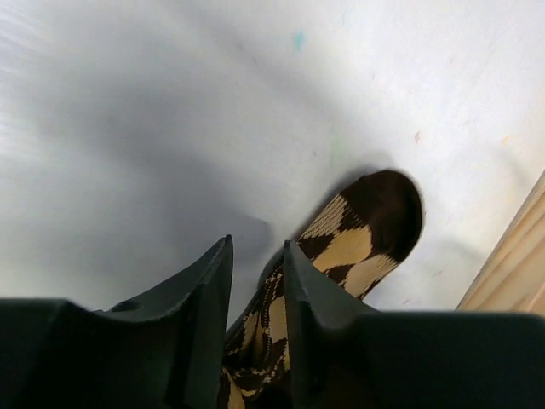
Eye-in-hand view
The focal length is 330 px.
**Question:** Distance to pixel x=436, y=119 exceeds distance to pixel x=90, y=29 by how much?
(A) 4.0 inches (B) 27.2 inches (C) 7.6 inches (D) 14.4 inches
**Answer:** A

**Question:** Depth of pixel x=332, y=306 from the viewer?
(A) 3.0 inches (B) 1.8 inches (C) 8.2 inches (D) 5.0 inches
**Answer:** A

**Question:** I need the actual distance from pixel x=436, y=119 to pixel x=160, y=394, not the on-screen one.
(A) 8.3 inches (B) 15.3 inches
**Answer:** A

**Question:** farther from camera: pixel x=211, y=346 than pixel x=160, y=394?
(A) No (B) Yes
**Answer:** B

